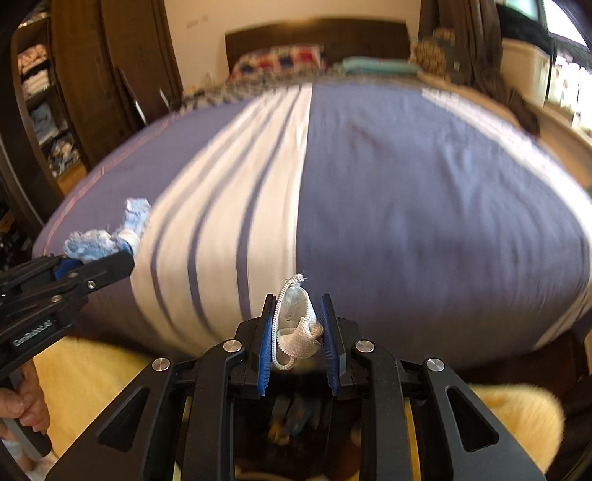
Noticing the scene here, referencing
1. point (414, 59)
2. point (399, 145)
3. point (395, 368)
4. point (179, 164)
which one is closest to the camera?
point (395, 368)

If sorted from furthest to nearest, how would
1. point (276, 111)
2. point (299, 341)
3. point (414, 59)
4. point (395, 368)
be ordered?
1. point (414, 59)
2. point (276, 111)
3. point (299, 341)
4. point (395, 368)

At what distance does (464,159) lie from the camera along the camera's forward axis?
276 millimetres

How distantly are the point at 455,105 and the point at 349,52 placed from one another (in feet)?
4.119

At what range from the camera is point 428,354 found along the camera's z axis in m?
0.173

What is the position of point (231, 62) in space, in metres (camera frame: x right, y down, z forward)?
(-0.527, -1.479, 1.481)

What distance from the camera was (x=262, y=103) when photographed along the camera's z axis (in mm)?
662

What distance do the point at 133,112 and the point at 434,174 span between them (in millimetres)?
1836

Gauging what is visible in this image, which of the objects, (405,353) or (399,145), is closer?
(405,353)

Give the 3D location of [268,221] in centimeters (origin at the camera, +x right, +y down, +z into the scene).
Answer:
(-2.5, -1.7, 21.5)

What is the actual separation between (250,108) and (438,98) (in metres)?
0.694

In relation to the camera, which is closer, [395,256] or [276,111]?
[395,256]

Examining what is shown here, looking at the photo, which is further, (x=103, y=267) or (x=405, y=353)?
(x=405, y=353)

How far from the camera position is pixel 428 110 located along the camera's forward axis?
1.656 feet

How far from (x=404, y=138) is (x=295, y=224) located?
257 millimetres

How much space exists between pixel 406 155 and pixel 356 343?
0.284 meters

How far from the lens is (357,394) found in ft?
0.195

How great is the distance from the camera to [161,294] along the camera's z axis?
0.215 m

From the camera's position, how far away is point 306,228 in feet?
0.665

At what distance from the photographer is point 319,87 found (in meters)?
0.766

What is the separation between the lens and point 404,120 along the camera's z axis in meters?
0.424

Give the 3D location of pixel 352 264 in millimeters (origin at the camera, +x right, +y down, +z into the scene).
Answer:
(45, 19, 181)

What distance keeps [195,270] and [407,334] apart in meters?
0.198
